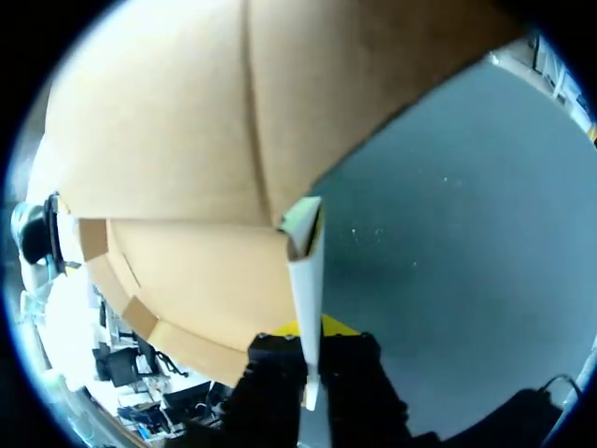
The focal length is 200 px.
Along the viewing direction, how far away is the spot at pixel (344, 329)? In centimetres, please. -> Approx. 8.9 centimeters.
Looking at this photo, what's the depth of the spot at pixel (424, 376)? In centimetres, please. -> Approx. 12.3 centimeters.
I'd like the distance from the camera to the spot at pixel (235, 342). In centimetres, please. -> Approx. 14.4 centimeters.
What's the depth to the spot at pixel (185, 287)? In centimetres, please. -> Approx. 12.4 centimeters.
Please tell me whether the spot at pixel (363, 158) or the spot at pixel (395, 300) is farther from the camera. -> The spot at pixel (363, 158).
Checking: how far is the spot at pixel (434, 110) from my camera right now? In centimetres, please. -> Approx. 16.4 centimeters.
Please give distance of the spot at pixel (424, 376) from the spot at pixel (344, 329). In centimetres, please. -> Approx. 12.3 centimeters.
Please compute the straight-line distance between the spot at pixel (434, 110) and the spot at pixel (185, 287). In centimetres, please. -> Approx. 31.5 centimeters.
